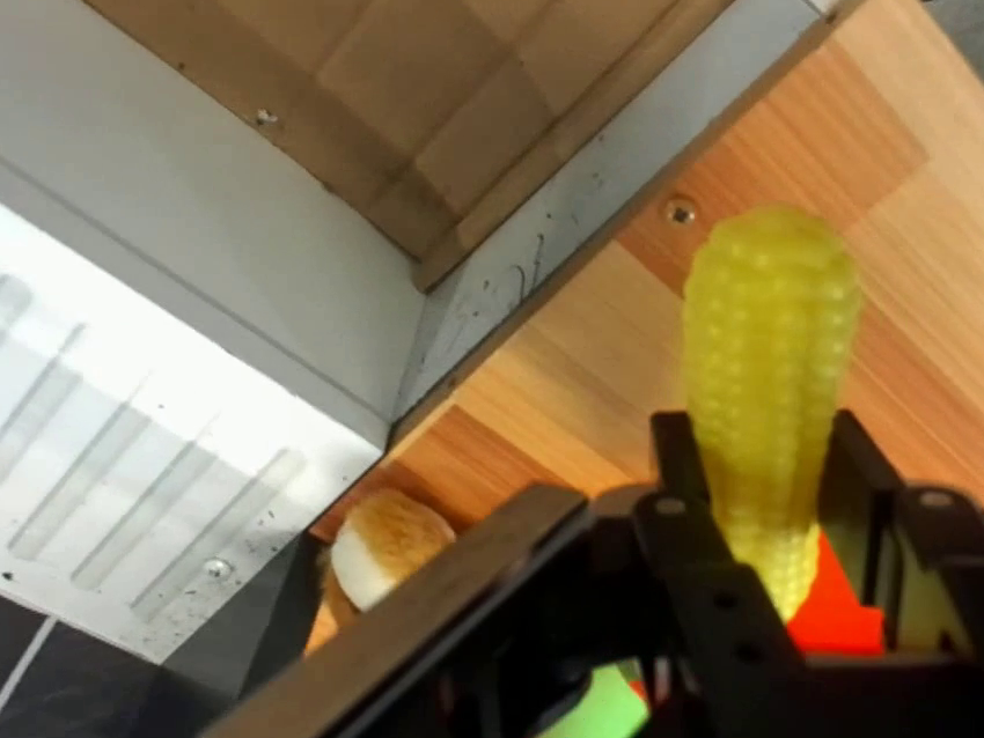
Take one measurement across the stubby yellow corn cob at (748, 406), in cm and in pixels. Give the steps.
True size ≈ 2.6 cm
Edge pixels: (687, 396), (830, 420)
Size in the image = √((830 - 687)² + (420 - 396)²) = 145 px
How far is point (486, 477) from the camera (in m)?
0.228
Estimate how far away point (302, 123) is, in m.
0.271
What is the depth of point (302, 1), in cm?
24.8
